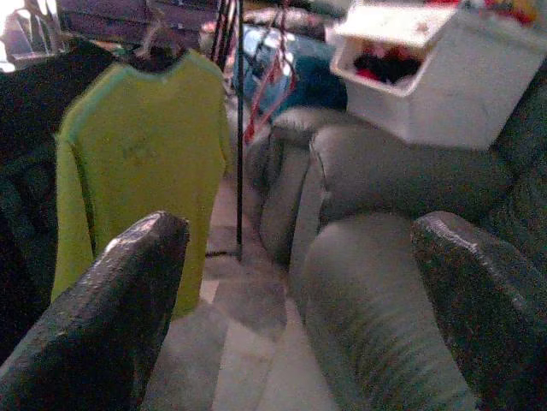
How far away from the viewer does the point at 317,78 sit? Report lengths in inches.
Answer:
roughly 40.5 inches
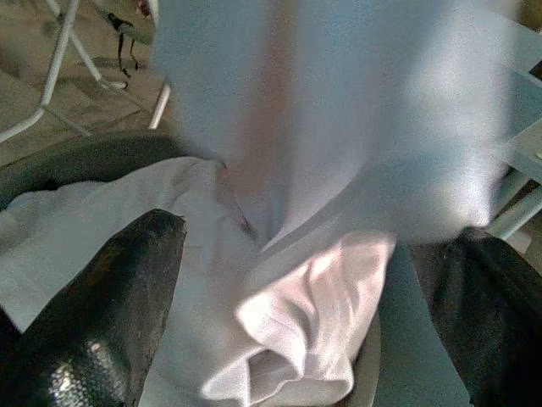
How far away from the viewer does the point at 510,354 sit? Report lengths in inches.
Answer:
roughly 2.5 inches
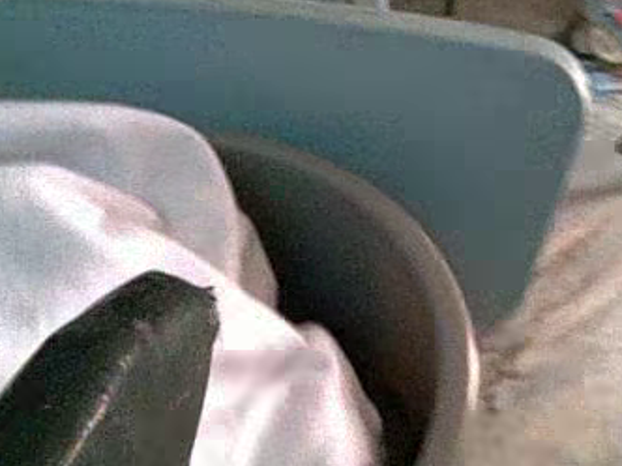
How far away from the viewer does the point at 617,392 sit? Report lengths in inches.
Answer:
roughly 37.0 inches
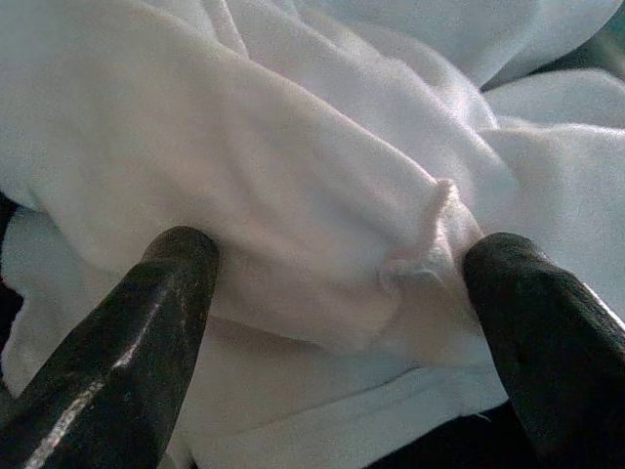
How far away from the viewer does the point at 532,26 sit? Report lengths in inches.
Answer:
roughly 5.6 inches
